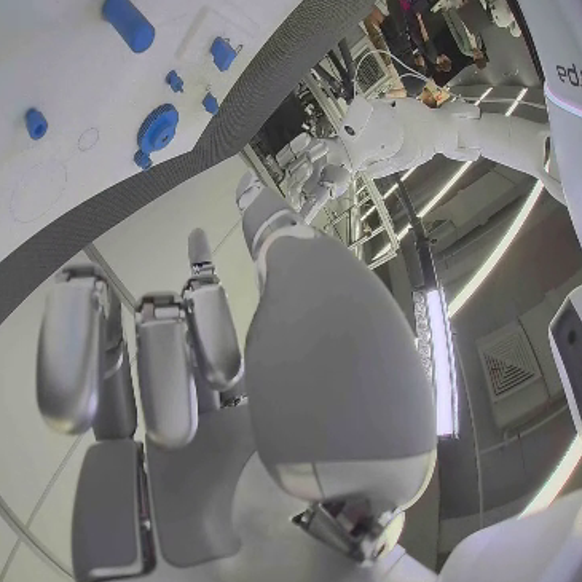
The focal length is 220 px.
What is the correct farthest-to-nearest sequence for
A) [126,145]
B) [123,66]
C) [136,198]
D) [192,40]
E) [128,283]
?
[128,283] > [136,198] > [126,145] > [192,40] > [123,66]

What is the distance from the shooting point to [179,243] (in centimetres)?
107.5

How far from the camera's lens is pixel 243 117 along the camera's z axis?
475 mm

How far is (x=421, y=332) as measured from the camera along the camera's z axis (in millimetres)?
617

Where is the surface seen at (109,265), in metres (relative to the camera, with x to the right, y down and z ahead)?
(-0.840, -0.087, 0.768)

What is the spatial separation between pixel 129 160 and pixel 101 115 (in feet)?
0.347

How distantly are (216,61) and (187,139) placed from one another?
184mm

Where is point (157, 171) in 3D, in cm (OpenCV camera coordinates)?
(-23.9, -17.5, 31.7)

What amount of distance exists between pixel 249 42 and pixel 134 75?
17.0 cm

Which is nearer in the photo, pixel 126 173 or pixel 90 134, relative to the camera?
pixel 90 134

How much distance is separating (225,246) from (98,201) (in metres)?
1.071

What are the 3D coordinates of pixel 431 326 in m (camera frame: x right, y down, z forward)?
(0.441, 0.090, 0.606)

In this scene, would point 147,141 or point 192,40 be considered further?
point 147,141

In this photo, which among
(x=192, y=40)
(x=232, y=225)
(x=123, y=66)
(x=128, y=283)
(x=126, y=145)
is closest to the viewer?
(x=123, y=66)

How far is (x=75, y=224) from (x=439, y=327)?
865 millimetres

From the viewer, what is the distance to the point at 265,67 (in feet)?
1.089

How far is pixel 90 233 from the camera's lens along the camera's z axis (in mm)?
243

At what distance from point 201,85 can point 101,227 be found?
253mm

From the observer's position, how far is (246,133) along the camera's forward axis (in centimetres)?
62.0

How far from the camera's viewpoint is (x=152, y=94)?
0.526 feet

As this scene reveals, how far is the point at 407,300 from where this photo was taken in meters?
2.642

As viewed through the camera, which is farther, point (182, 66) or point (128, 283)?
point (128, 283)

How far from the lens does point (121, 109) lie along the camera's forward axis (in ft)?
0.447
